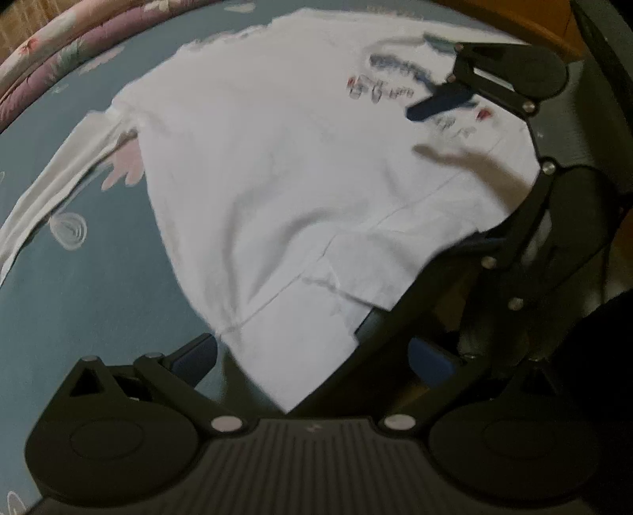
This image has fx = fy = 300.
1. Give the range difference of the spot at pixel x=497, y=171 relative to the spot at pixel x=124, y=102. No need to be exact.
Roughly -8 centimeters
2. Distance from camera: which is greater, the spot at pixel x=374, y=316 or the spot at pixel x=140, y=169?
The spot at pixel x=140, y=169
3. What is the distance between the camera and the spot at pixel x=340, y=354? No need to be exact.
Roughly 15 centimeters
